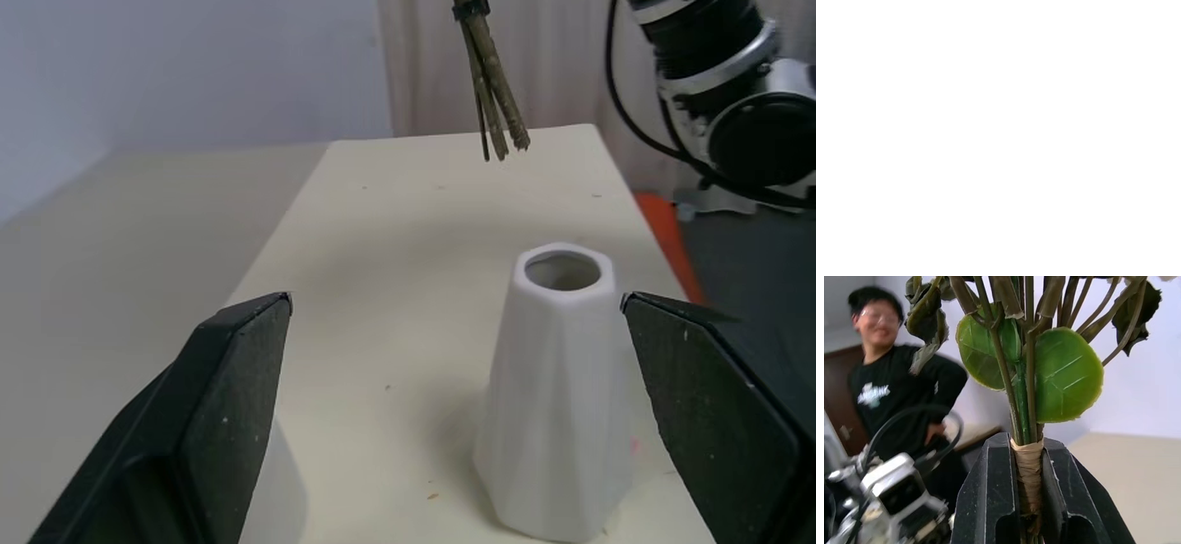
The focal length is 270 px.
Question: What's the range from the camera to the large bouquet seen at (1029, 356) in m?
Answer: 0.076 metres or so.

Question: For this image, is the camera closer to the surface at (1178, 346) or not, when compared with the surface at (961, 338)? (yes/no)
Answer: no

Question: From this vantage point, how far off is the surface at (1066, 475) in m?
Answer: About 0.071 metres.

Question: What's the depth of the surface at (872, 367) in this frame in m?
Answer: About 1.035 metres from the camera.

